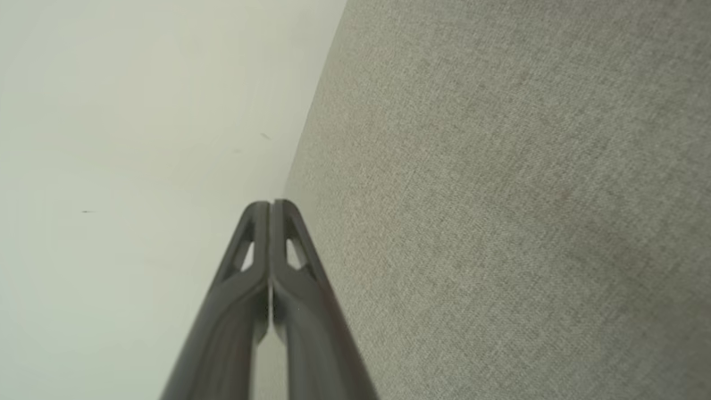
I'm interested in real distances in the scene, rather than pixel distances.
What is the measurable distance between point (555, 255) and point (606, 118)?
53 millimetres

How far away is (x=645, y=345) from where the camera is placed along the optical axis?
145 millimetres

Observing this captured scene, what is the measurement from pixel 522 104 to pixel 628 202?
0.215ft

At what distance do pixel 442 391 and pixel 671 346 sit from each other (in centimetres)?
9.9

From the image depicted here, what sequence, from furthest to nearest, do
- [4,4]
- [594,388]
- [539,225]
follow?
1. [4,4]
2. [539,225]
3. [594,388]

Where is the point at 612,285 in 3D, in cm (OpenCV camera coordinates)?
(8.5, 2.8, 15.7)

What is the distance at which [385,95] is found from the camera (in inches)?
12.70

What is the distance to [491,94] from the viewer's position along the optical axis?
223mm

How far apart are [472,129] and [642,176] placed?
0.09m

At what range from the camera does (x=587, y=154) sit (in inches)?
6.79

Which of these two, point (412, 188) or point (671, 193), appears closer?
point (671, 193)

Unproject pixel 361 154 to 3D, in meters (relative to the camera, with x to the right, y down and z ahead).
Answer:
(0.004, -0.036, 0.338)

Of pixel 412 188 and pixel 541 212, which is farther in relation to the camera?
pixel 412 188

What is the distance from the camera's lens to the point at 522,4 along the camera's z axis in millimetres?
217

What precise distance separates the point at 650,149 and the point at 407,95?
0.532 ft

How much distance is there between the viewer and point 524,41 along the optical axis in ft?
0.69

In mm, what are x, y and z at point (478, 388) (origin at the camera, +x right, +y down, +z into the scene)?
(52, 80, 194)

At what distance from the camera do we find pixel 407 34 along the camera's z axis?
309 mm

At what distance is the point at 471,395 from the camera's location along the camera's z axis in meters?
0.20

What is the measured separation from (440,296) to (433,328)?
0.053 feet

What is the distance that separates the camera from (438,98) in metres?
0.26

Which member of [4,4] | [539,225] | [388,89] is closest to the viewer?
[539,225]
